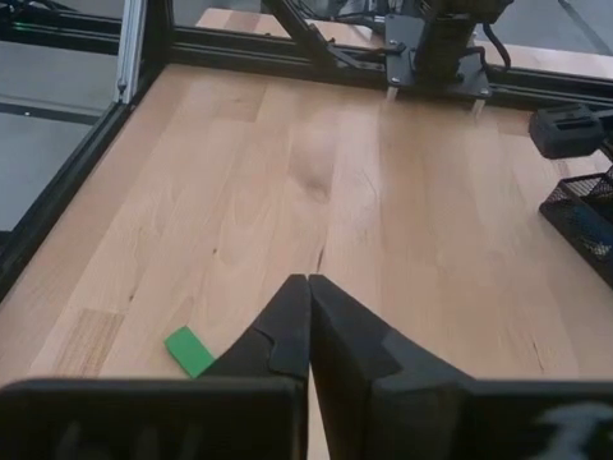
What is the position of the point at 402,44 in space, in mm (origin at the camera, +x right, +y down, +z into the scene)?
(128, -249, 564)

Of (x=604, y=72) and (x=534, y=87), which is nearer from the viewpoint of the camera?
(x=534, y=87)

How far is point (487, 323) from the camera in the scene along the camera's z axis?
32.7 cm

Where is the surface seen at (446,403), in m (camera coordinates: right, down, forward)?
(0.013, 0.017, 0.041)

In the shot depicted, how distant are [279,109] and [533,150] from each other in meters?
0.291

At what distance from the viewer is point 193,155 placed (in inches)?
16.54

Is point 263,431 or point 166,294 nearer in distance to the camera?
point 263,431

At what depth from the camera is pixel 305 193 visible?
1.312ft

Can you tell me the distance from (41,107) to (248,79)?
5.394ft

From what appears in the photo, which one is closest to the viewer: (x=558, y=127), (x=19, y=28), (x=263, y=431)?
(x=263, y=431)

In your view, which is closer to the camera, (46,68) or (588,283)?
(588,283)

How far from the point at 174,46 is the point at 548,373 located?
537 mm

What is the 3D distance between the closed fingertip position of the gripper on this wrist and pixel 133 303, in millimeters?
236

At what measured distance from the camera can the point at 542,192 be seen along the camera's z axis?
1.432 feet

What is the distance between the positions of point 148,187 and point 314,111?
21.7 cm

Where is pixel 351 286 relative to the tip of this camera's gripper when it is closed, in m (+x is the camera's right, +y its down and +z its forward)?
(0.034, 0.028, 0.226)

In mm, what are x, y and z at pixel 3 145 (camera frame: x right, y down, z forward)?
(-1203, -337, 1534)

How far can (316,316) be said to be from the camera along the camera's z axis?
0.084 metres

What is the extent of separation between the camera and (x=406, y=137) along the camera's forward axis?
0.476 meters

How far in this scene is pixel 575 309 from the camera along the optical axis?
1.131 ft

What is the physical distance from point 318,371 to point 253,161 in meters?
0.350

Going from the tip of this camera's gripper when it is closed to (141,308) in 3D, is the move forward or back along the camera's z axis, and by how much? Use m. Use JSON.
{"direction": "forward", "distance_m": 0.191}

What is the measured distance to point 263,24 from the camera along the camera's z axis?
1.966 feet

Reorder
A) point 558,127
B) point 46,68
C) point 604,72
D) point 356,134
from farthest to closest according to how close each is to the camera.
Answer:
point 46,68
point 604,72
point 356,134
point 558,127

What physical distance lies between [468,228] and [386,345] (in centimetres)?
35.0

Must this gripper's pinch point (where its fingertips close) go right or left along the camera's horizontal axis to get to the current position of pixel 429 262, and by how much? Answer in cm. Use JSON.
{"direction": "right", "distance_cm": 10.2}

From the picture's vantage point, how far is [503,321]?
0.331m
